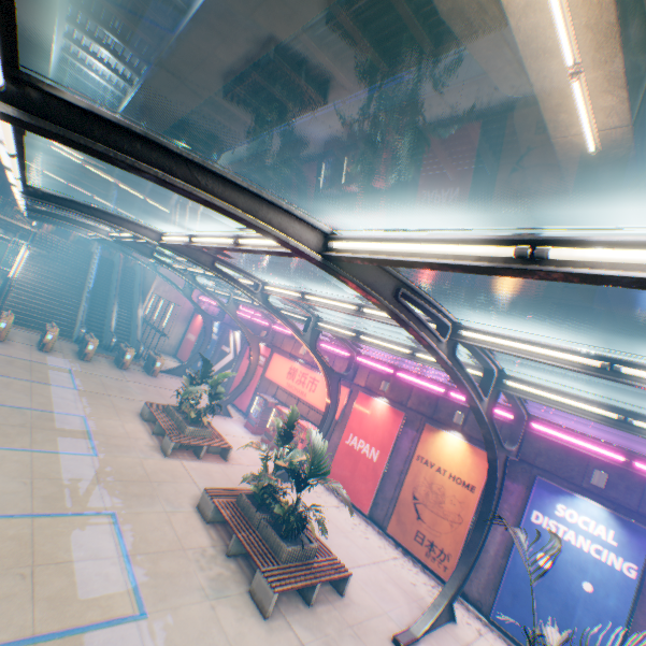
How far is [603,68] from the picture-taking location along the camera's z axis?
6378 mm

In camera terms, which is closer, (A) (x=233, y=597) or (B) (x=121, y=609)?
(B) (x=121, y=609)

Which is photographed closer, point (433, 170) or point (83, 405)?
point (83, 405)

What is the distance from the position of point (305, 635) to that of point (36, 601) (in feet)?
16.6

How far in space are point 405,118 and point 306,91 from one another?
4229 mm

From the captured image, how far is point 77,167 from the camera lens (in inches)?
1415

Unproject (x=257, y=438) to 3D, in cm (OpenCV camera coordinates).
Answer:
(-355, 620, 1861)

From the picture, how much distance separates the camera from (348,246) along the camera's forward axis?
3.96 metres

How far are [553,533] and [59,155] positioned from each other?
155ft

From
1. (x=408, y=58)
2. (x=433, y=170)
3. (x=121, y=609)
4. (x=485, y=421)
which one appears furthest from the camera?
(x=433, y=170)

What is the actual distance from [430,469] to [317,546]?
5553mm

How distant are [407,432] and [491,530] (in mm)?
4123

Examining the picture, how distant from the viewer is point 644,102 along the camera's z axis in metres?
7.55

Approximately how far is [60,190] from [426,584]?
66.5 m

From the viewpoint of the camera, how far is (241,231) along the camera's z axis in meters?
34.0

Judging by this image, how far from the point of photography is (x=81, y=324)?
23326 mm

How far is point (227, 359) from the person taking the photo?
25204 millimetres

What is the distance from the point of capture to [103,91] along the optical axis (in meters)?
20.5

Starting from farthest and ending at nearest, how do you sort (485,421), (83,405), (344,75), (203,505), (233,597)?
(83,405) → (344,75) → (203,505) → (485,421) → (233,597)

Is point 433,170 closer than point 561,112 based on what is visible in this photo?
No

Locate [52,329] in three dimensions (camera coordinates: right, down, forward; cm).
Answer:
(-1467, 34, 1838)

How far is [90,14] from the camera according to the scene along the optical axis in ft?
47.0

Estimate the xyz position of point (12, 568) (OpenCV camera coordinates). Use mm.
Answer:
(-5537, 4363, 6098)
